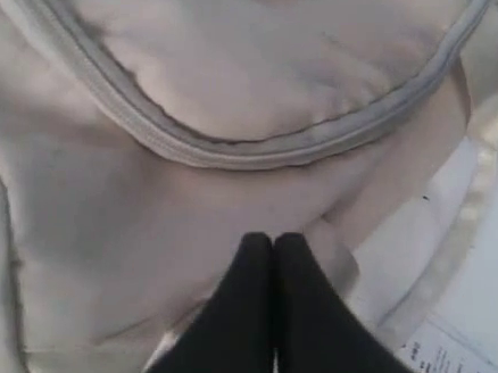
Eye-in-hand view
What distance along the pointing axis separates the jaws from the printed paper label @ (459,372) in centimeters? 20
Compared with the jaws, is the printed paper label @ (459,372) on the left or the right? right
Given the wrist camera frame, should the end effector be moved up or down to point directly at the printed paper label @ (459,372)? down
